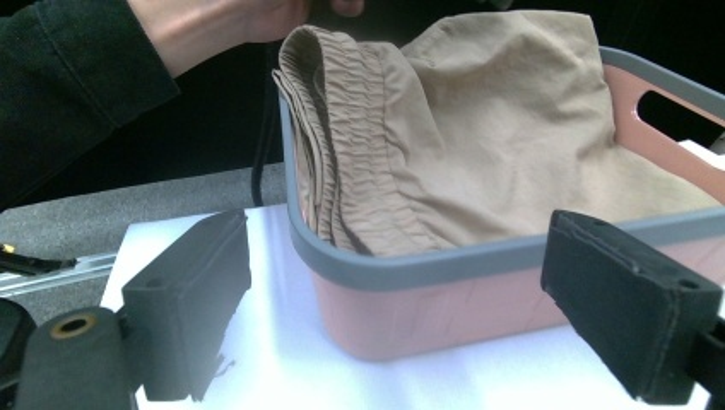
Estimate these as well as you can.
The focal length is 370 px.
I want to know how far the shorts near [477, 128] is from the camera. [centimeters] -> The camera is 28 centimeters from the shorts near [477, 128].
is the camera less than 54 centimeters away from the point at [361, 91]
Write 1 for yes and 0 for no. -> 1
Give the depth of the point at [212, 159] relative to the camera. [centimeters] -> Close to 120 centimeters.
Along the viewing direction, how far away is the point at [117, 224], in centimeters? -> Looks like 122 centimeters.
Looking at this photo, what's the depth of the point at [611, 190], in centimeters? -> Roughly 25 centimeters from the viewpoint.
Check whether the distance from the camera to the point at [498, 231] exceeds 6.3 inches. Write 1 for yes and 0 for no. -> 1
